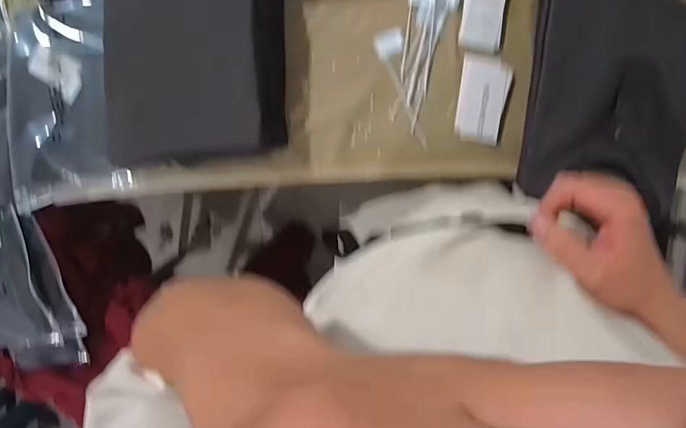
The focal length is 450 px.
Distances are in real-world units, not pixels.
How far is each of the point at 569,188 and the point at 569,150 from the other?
0.858 ft

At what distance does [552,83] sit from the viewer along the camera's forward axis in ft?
1.63

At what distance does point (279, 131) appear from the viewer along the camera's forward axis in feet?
2.02

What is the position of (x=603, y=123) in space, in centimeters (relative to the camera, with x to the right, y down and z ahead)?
(32.0, -12.3, 48.6)

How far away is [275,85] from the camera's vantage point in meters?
0.60

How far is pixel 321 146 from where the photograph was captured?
64.7 centimetres

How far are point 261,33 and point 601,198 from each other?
47.1 centimetres

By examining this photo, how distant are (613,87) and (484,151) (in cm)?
20.5

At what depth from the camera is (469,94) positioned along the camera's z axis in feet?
1.95

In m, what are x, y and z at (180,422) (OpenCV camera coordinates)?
(-0.050, 0.059, 0.116)

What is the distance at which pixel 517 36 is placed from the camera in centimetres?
56.6

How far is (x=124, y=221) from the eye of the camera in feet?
3.08

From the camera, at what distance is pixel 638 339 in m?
0.24

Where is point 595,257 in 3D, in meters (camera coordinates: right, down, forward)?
(0.172, 0.027, 0.271)

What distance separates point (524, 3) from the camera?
1.803 feet
